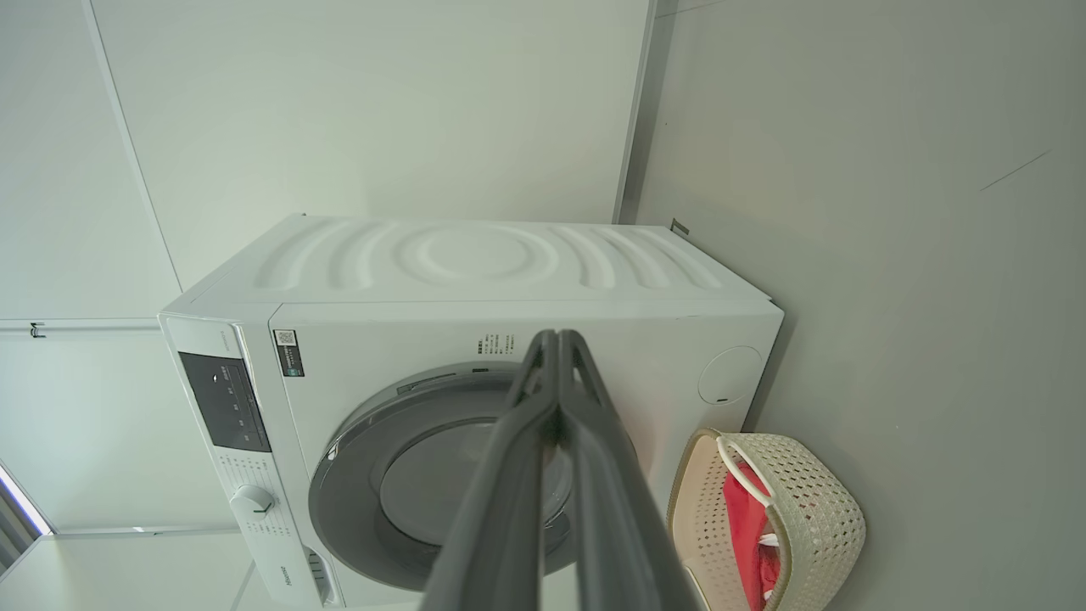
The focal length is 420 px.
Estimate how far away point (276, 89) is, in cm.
77.9
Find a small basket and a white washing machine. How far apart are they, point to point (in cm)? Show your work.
Small basket: pixel (812, 510), depth ≈ 42.3 cm
White washing machine: pixel (284, 327), depth ≈ 40.4 cm
Difference across the image ≈ 56.4 cm
Depth difference = 42.3 - 40.4 = 1.9 cm
Distance = √(difference across the image² + depth difference²) = √(56.4² + 1.9²) = 56.4 cm
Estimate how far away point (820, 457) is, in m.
0.493
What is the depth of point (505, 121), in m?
0.886
